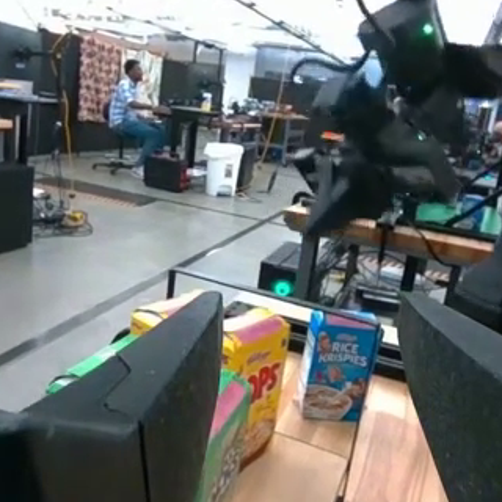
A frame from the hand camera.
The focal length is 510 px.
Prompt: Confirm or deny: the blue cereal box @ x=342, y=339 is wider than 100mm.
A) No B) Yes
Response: A)

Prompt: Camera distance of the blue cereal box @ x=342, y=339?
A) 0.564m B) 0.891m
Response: A)

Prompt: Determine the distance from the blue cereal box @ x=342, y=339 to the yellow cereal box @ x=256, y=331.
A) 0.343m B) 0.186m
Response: B)

